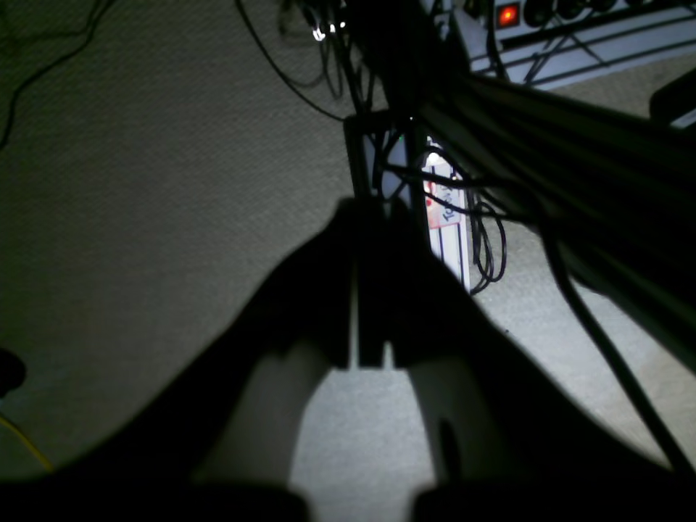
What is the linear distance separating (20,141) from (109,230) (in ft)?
0.551

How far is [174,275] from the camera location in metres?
0.729

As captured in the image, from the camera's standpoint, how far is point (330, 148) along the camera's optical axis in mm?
646

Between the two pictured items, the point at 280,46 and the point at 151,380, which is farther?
the point at 151,380

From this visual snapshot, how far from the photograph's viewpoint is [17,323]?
743 mm

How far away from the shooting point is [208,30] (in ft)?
1.835

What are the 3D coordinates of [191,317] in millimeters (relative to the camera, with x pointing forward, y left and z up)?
(773, 299, -110)

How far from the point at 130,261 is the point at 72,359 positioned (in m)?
0.258

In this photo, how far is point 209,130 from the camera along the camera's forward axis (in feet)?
2.030

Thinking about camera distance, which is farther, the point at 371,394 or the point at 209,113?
the point at 371,394

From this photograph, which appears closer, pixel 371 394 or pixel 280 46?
pixel 280 46

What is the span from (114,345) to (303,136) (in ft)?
1.788

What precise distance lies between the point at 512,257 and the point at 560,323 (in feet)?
0.720

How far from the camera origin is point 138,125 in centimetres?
60.7

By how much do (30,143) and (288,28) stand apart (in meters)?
0.417

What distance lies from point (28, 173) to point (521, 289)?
868 millimetres

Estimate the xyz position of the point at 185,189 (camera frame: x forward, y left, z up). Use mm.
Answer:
(658, 261, 116)

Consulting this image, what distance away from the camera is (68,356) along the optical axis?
0.785m

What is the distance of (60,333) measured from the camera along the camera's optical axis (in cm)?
76.2

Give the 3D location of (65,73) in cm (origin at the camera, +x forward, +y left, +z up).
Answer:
(57.2, 39.2, 26.1)

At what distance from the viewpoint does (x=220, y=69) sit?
58.1 cm
